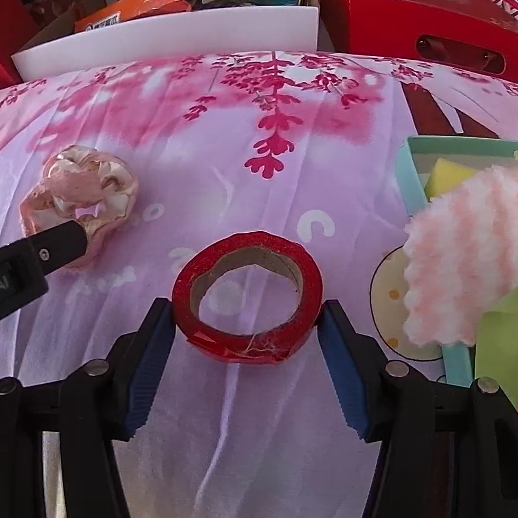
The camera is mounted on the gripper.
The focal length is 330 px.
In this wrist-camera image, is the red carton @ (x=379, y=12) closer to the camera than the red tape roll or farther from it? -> farther
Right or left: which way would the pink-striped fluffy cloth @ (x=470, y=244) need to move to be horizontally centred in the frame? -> left
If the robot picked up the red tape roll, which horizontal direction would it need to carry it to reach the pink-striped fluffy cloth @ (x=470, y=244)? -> right
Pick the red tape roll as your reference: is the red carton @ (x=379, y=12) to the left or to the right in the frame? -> right
